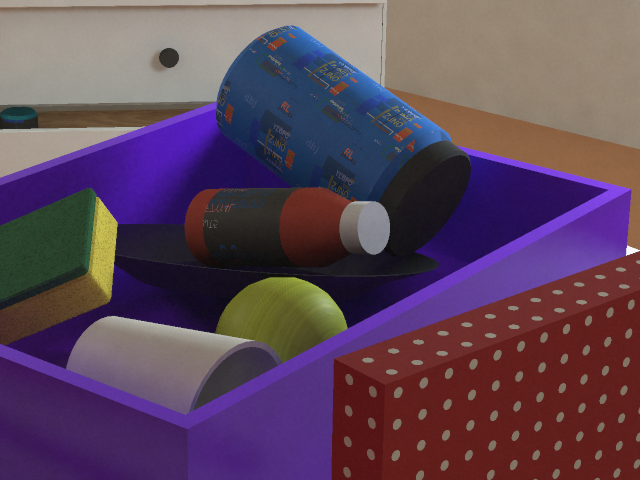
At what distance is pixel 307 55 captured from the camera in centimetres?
114.0

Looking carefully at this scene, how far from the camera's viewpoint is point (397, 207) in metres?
1.09

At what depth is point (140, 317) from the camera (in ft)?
3.64

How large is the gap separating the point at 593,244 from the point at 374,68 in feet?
5.17

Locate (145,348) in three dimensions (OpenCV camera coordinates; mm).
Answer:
(-84, 52, 909)

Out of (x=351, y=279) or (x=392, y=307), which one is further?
(x=351, y=279)

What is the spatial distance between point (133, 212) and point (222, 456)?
1.269 ft

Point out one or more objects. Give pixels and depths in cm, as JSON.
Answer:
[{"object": "jar", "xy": [341, 134], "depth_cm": 110.7}]

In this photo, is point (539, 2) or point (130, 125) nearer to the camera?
point (130, 125)

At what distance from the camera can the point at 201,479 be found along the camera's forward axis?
2.752 ft

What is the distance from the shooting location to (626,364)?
549 millimetres

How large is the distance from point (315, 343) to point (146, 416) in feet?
0.48

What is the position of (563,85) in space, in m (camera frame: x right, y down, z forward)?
(0.515, -0.327, 3.970)

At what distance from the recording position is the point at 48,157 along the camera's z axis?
254.9 cm

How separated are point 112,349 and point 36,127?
174.9 centimetres

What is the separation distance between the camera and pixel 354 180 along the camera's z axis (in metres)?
1.10

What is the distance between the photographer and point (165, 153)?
1220 mm

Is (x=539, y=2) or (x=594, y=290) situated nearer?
(x=594, y=290)
